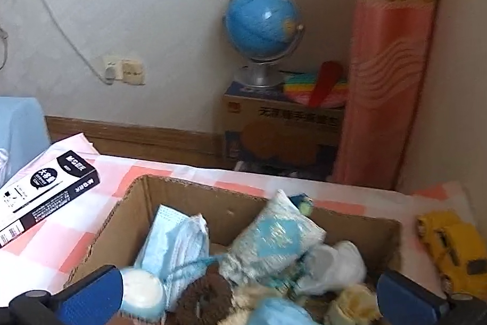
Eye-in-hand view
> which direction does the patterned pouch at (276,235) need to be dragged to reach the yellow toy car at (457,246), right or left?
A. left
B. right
B
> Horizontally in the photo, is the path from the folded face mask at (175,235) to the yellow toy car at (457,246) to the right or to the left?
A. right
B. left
A
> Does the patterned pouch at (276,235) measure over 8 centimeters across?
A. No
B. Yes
A
